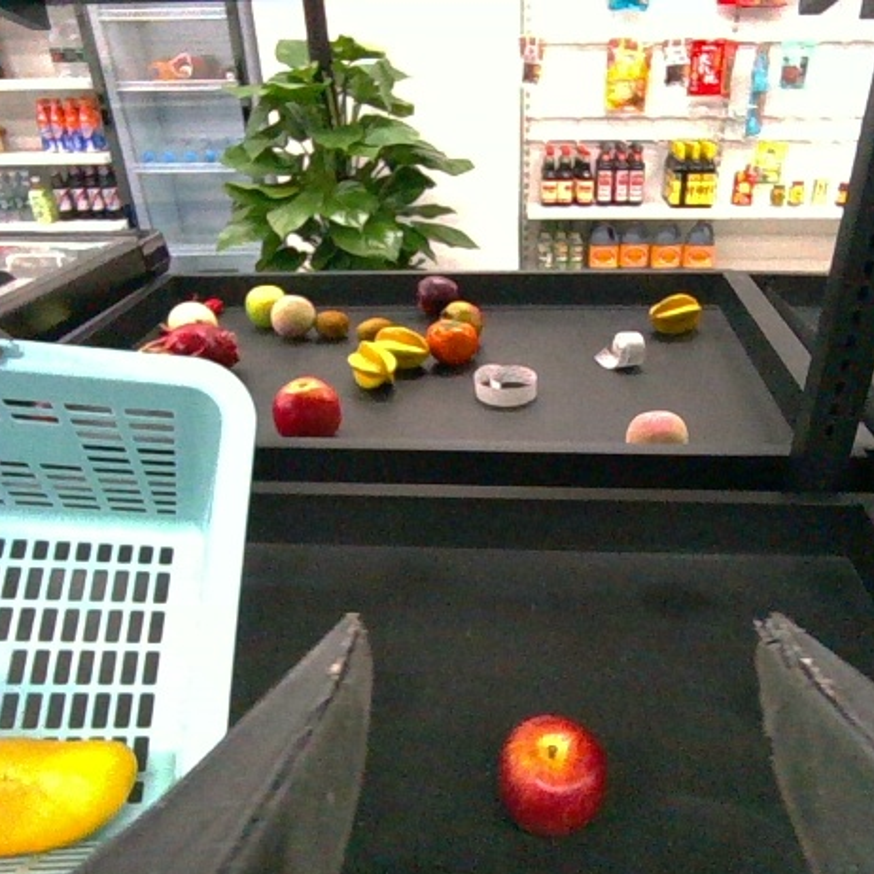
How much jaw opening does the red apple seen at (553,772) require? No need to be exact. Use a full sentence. The true width of the red apple seen at (553,772) is 8 centimeters.
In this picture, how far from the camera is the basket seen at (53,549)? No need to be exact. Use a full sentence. Relative to the camera, the basket seen at (53,549) sits at a depth of 50 centimeters.
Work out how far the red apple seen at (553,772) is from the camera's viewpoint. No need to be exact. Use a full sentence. The red apple seen at (553,772) has a depth from the camera of 53 centimeters.
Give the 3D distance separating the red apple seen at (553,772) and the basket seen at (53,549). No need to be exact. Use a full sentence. The distance of the red apple seen at (553,772) from the basket seen at (53,549) is about 37 centimeters.
